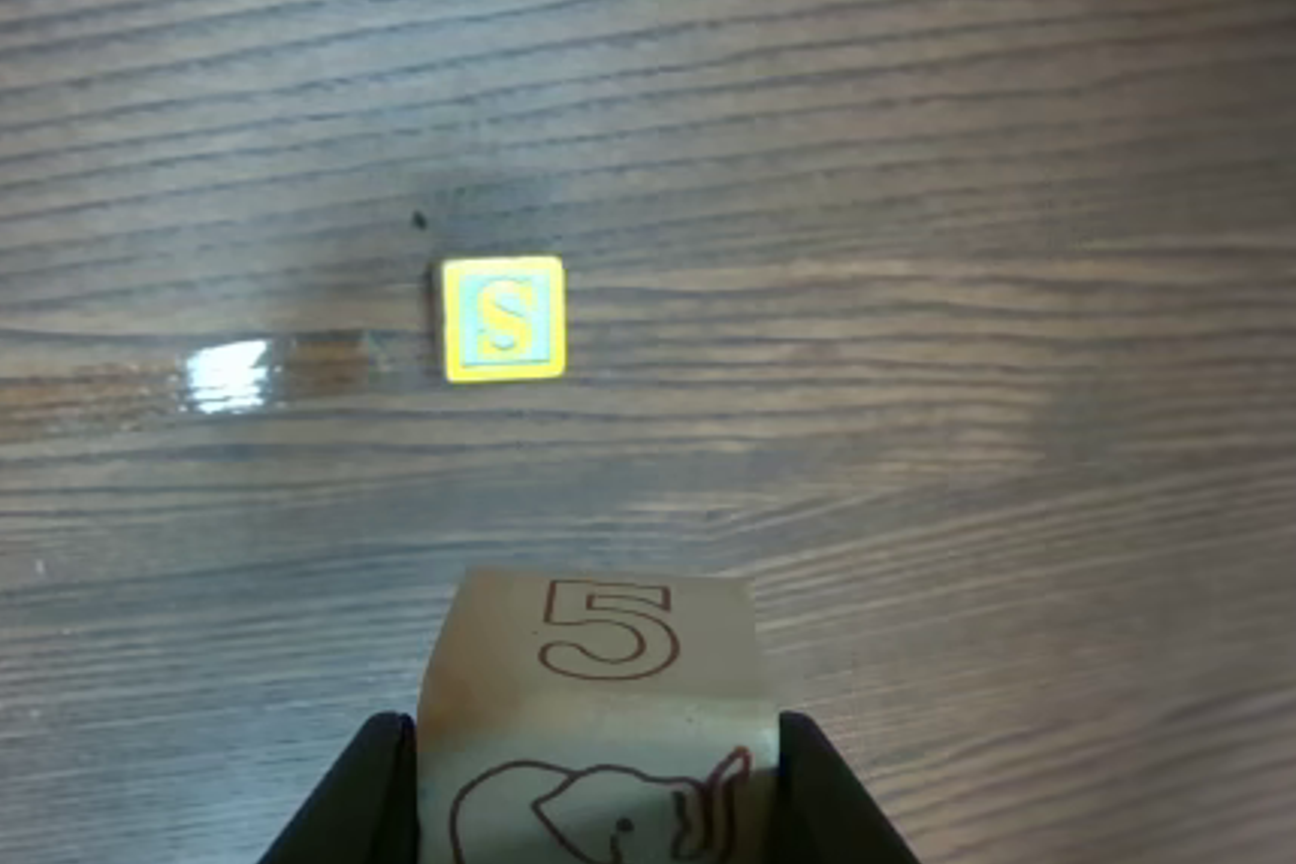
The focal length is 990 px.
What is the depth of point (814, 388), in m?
0.297
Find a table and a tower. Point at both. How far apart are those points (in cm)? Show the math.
Table: pixel (1167, 243), depth ≈ 31.1 cm
Tower: pixel (499, 315), depth ≈ 24.5 cm
Offset in the image plane ≈ 21.1 cm
Depth offset = 31.1 - 24.5 = 6.6 cm
Straight-line distance = √(offset in the image plane² + depth offset²) = √(21.1² + 6.6²) = 22.1 cm
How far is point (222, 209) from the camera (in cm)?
25.5
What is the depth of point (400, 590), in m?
0.285
